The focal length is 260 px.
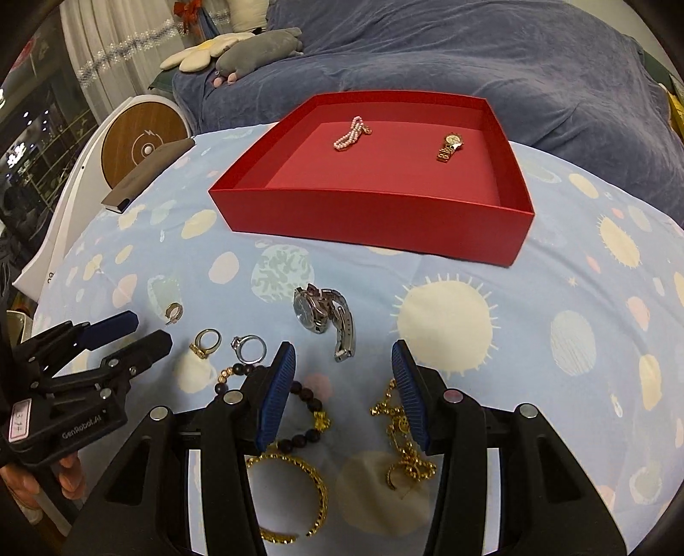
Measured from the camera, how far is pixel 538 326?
13.2 cm

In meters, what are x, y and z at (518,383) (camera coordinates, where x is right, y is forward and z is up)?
(0.101, 0.117, -0.061)

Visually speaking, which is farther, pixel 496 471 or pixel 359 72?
pixel 359 72

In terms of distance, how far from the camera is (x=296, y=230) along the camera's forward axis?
20.0 cm

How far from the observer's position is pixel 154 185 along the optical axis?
0.353 metres

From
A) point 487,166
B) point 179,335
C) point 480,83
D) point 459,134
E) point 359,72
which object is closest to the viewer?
point 179,335

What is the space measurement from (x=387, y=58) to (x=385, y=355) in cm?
91.4

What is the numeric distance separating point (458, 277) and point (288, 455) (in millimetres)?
149

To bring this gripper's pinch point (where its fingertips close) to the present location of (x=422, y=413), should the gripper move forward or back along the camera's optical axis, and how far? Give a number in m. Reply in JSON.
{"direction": "back", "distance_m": 0.056}

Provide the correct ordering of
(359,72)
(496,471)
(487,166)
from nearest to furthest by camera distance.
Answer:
(496,471) → (487,166) → (359,72)

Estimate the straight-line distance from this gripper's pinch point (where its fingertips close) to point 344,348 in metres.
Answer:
0.015

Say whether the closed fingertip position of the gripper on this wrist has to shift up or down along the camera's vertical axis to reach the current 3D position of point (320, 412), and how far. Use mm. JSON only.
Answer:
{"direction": "down", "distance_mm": 35}

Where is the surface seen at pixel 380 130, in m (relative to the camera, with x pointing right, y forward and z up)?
(0.050, 0.301, 0.190)

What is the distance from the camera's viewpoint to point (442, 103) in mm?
268

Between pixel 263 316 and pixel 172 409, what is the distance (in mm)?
97

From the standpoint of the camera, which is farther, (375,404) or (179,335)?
(179,335)

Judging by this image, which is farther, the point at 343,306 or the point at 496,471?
the point at 343,306

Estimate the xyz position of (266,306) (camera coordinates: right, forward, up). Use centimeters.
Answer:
(-5.2, 17.6, -2.0)

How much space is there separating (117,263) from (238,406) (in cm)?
31.8

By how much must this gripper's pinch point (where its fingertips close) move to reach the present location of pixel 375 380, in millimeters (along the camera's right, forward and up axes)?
(17, 7, -20)

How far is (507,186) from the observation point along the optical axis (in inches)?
6.79

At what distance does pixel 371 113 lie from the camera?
0.313 m

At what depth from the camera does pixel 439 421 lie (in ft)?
0.226

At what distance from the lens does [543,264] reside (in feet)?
0.507

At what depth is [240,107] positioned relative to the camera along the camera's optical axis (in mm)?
815

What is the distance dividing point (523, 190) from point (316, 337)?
0.164 metres

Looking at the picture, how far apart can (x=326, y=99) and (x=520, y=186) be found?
0.963 ft
